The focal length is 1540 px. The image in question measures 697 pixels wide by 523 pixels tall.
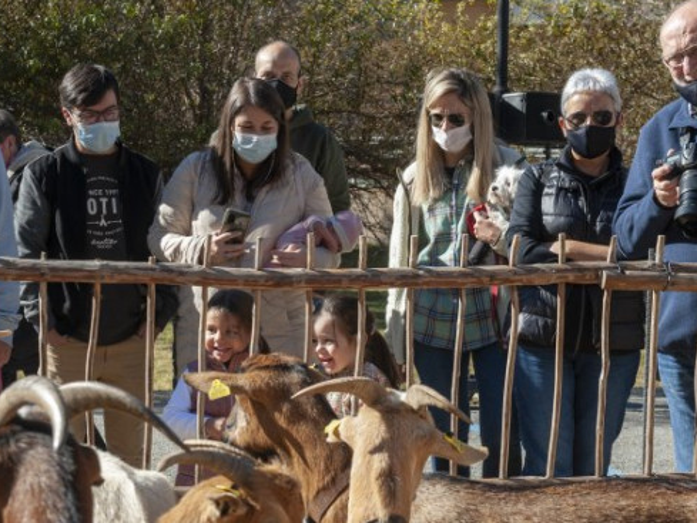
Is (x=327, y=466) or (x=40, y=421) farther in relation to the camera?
(x=327, y=466)

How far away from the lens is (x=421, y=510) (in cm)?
519

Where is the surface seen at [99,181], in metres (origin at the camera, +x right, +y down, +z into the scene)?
(-1.16, -0.37, 7.14)

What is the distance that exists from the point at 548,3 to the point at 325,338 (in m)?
14.4

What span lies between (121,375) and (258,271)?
1397mm

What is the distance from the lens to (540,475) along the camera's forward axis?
6.57 m

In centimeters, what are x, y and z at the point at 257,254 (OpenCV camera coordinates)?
(-35, -3, 589)

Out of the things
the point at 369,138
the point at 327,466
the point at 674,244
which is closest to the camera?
the point at 327,466

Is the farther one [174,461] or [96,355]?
[96,355]

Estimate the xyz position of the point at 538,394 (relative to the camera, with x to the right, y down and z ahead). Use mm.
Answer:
(803, 562, 6549)

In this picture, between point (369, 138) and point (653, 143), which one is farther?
point (369, 138)

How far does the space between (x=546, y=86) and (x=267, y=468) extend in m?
15.3

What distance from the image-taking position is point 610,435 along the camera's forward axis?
21.2 feet

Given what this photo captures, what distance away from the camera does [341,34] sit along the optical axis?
59.6ft

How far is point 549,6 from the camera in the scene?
20.3 metres

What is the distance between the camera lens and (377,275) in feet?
19.3

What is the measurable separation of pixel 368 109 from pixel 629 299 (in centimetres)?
1249

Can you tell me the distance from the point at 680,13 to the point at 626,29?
13392mm

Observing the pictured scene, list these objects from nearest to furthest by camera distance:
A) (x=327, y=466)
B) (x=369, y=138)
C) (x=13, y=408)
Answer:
(x=13, y=408) < (x=327, y=466) < (x=369, y=138)

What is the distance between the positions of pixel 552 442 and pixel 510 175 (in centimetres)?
148

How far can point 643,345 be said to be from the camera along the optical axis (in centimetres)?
649

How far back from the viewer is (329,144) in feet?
26.8

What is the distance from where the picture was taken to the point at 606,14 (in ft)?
63.6
